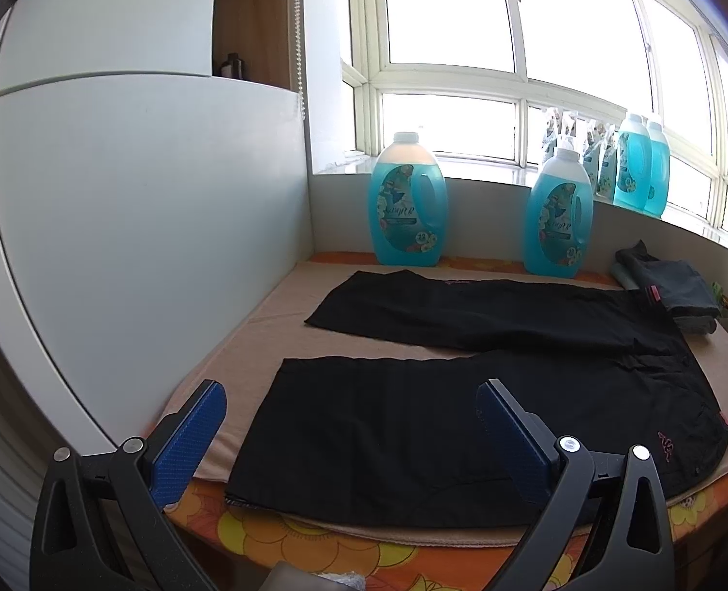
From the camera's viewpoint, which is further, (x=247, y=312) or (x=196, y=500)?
(x=247, y=312)

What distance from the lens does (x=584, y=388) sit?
271 mm

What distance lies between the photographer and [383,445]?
24.6cm

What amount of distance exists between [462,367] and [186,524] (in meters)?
0.335

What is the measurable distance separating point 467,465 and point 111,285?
37.5 centimetres

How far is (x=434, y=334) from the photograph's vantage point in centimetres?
38.9

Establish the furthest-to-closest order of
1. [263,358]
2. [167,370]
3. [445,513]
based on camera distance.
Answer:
[263,358] → [167,370] → [445,513]

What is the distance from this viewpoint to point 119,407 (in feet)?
0.712

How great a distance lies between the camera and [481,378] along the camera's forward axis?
31.4 centimetres

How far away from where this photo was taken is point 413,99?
114.5cm

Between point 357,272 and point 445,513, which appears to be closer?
point 445,513

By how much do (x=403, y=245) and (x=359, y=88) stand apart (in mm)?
960

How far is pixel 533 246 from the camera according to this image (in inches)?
21.85

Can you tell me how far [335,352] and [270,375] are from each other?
89 millimetres

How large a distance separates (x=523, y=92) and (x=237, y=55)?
117.2cm

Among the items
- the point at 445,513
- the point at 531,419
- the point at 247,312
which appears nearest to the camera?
the point at 531,419

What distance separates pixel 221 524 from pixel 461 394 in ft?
0.878

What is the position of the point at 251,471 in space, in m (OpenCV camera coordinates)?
(-0.097, 0.155, 0.214)

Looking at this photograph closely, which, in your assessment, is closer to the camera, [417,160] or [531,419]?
[531,419]

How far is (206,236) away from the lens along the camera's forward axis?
0.357m

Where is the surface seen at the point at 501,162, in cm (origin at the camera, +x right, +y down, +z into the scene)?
(64.9, -61.9, 118.8)

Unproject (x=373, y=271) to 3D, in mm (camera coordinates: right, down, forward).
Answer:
(19, -49, 599)

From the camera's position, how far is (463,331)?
0.376 m
